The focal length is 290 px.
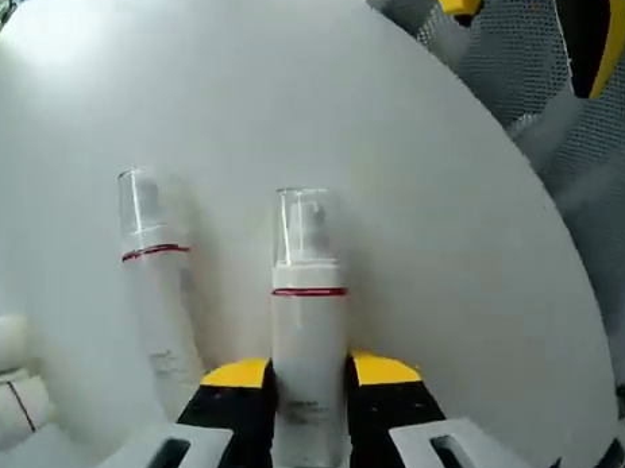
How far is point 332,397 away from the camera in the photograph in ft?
0.309

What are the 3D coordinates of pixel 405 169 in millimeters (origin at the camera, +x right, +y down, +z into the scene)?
(47, -33, 137)

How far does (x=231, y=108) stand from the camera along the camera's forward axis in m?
0.141

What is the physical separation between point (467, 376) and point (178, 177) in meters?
0.187

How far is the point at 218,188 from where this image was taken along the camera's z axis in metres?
0.135

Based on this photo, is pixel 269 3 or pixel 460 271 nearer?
pixel 460 271

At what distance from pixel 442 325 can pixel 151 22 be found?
0.948 ft

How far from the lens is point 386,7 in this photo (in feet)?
0.493

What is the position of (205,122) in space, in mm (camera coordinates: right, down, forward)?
(-58, -61, 140)

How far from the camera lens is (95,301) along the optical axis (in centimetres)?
12.6

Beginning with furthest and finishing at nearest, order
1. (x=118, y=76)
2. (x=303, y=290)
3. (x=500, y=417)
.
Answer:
(x=118, y=76)
(x=500, y=417)
(x=303, y=290)

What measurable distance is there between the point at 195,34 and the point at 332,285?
0.607ft

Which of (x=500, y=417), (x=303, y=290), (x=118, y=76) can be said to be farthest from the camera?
(x=118, y=76)

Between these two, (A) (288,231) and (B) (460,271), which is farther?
(B) (460,271)

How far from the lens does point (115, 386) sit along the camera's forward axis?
120 mm

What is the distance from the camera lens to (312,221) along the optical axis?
4.31 inches

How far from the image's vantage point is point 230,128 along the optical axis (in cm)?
13.9

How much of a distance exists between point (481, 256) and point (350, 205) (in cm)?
7.6

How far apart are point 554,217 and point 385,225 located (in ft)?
0.399

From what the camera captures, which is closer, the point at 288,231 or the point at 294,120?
the point at 288,231

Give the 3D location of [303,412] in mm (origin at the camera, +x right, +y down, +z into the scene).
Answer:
(-4, 66, 92)

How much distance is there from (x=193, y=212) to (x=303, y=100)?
8.2 centimetres

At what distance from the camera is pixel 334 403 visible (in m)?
0.094
